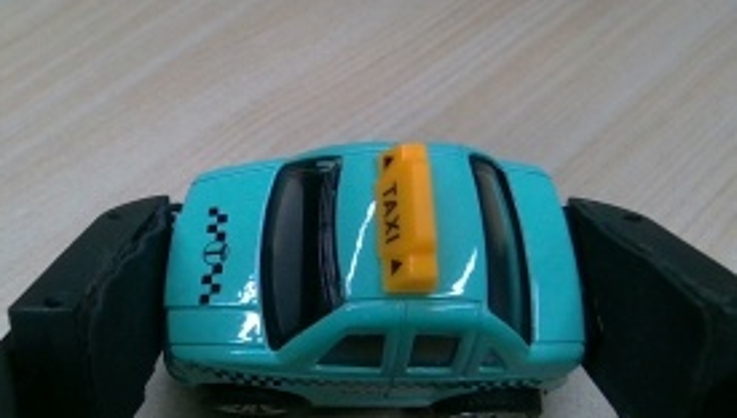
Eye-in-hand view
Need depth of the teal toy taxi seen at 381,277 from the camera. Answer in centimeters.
7.3 cm
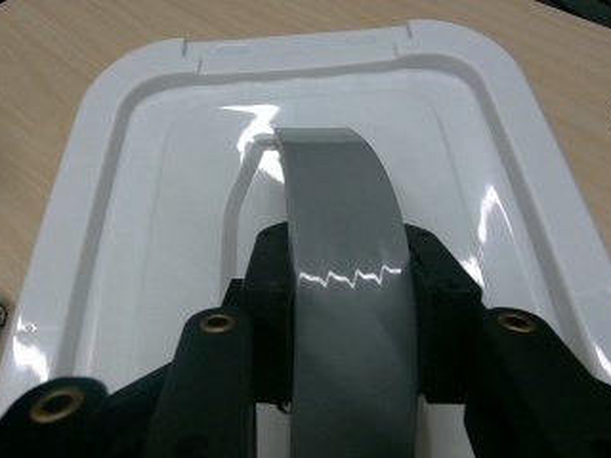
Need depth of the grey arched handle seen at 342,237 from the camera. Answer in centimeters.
8.7 cm
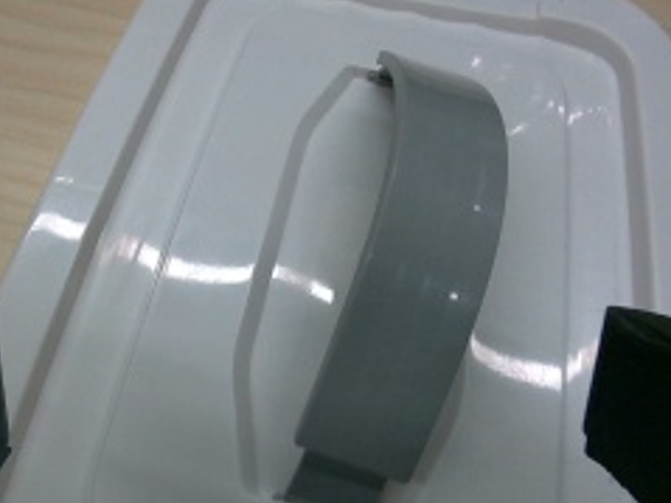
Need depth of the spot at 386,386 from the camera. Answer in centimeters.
11.8 cm
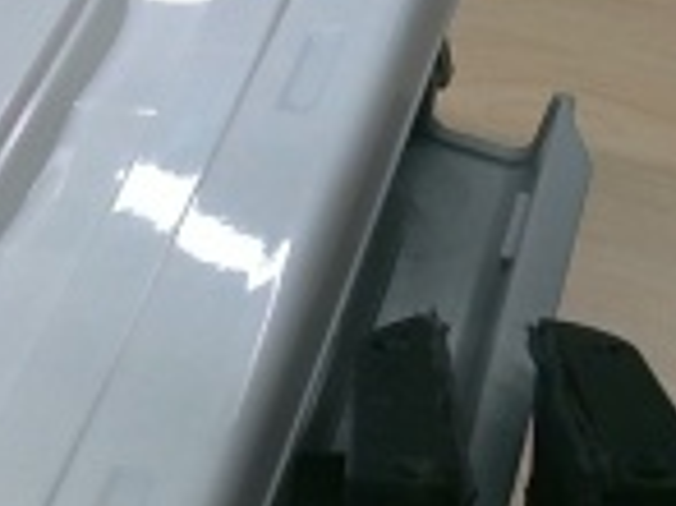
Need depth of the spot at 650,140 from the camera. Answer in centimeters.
25.9 cm
